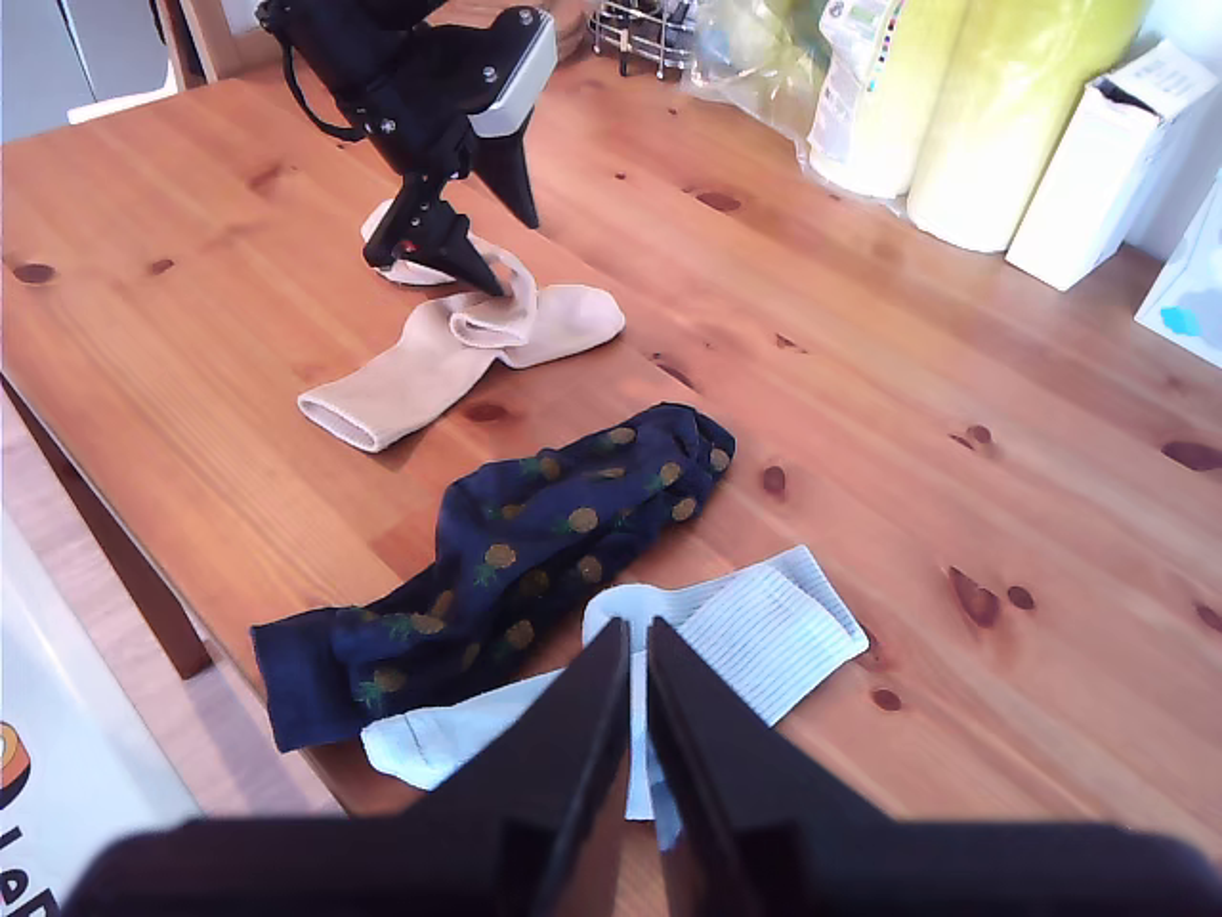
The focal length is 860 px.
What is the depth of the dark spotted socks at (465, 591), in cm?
46.1
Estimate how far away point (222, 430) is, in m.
0.53
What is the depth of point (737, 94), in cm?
84.4
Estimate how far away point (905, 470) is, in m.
0.54
